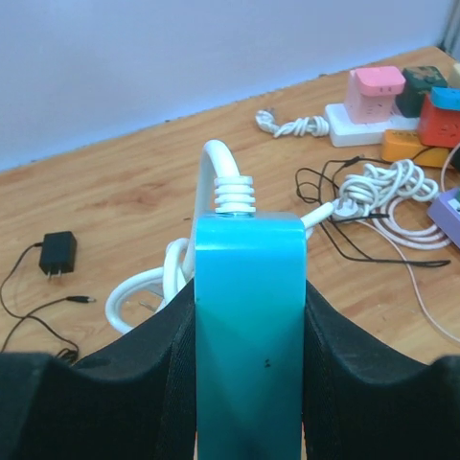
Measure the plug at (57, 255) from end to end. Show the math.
True size ≈ 5.4 cm
Endpoints: (55, 274), (60, 232)
Apparent size = √((60 - 55)² + (274 - 232)²) = 42 px
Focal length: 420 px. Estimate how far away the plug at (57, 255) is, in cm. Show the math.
Depth = focal length × true size / apparent size = 420 × 5.4 / 42 = 54.0 cm
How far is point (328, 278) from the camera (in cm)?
51.3
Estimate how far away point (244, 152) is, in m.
0.656
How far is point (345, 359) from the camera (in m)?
0.076
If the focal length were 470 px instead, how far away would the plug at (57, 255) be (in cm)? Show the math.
Depth = focal length × true size / apparent size = 470 × 5.4 / 42 = 60.4 cm
